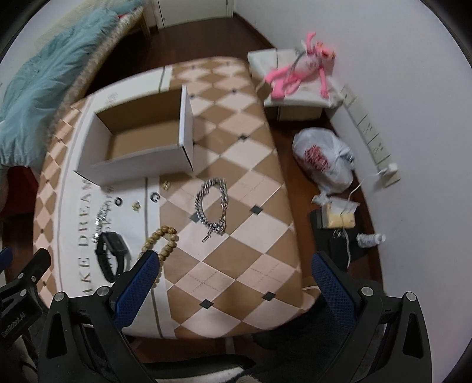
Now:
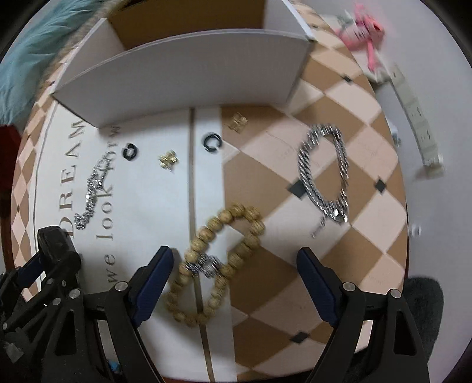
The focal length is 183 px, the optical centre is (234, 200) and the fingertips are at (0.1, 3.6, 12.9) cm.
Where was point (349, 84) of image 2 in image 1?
[243, 142]
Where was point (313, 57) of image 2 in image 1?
[220, 126]
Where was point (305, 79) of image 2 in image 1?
[209, 148]
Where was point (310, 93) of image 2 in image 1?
[210, 158]
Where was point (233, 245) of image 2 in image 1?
[164, 245]
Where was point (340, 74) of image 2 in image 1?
[238, 135]
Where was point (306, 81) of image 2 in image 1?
[209, 149]
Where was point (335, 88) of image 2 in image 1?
[230, 149]
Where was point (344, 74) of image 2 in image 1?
[242, 134]
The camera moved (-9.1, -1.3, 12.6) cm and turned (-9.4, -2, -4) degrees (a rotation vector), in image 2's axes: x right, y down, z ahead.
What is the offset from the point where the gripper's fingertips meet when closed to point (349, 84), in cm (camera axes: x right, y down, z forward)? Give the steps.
In image 1: (243, 142)
Lens distortion: too large to triangulate
Depth ≈ 13.6 cm
Right of the camera ≈ 12.2 cm
Down from the camera ≈ -12.4 cm
From the fingertips = (right, down, depth) - fingertips = (12.2, -12.4, 13.6) - (0.1, 3.6, 12.9) = (12.1, -16.0, 0.7) cm
Between the fingers? no
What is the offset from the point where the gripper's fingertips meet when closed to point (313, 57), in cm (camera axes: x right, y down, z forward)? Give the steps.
In image 1: (220, 126)
Lens distortion: too large to triangulate
Depth ≈ 14.1 cm
Right of the camera ≈ 8.8 cm
Down from the camera ≈ -15.9 cm
From the fingertips = (right, down, depth) - fingertips = (8.8, -15.9, 14.1) - (0.1, 3.6, 12.9) = (8.7, -19.5, 1.2) cm
Between the fingers? no
